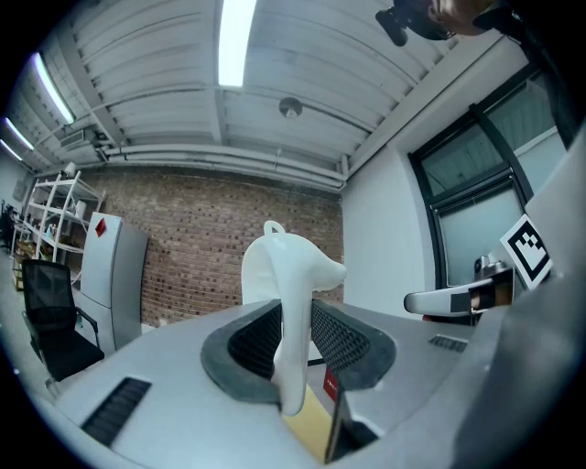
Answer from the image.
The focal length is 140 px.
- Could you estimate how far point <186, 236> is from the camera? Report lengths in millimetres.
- I'd say 1351 millimetres.
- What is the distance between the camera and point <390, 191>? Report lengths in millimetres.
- Estimated at 1247 millimetres.
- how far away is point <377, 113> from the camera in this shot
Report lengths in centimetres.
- Close to 107.6 centimetres.
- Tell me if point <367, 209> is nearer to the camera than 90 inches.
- Yes.
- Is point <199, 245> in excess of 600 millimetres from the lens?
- Yes.
